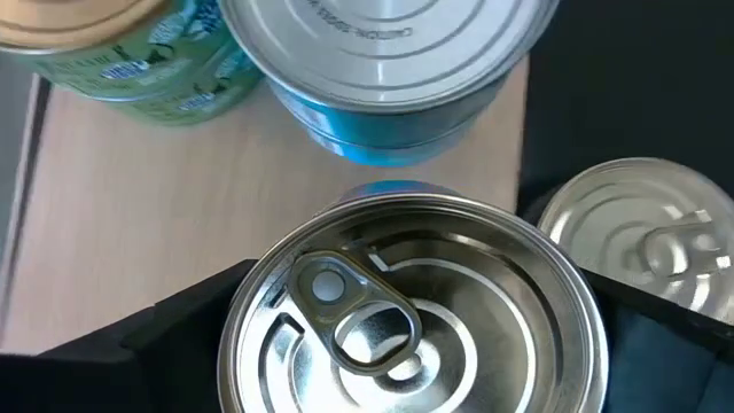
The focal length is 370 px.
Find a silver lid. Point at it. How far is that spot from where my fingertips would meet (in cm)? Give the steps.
Where the fingertips would meet: at (404, 275), depth ≈ 11.0 cm
Silver lid: at (508, 355), depth ≈ 8.1 cm
Ahead = object depth - fingertip depth = 8.1 - 11.0 = -2.9 cm
Right of the fingertips ≈ 2.0 cm
Down from the fingertips ≈ 1.3 cm
Distance = √(ahead² + right² + down²) = √((-2.9)² + 2.0² + 1.3²) = 3.8 cm
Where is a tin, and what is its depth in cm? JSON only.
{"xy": [385, 73], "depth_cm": 8.8}
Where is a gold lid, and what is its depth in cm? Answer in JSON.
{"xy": [41, 23], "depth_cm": 8.9}
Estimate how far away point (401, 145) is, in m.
0.115
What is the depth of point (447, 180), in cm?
14.6
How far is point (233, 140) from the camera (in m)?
0.148
